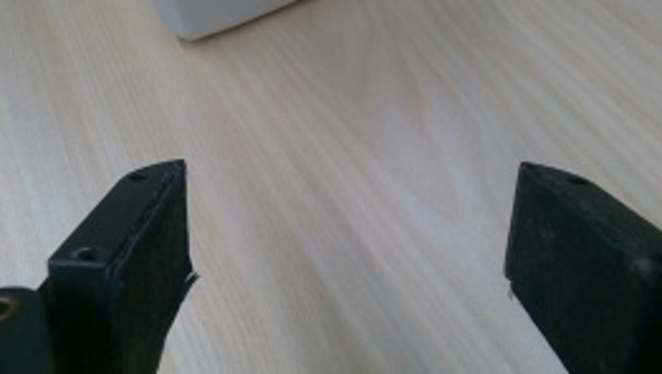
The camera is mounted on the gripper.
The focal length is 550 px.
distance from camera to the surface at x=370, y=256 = 18.7 cm
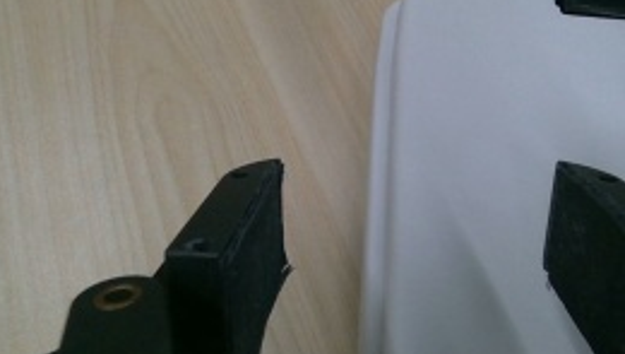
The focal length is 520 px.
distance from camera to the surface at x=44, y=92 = 18.1 cm
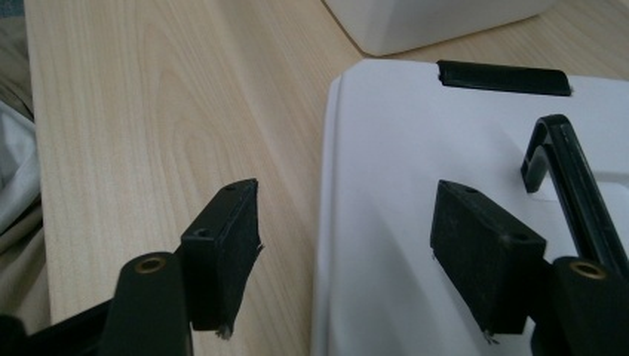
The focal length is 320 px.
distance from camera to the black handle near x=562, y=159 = 9.7 cm
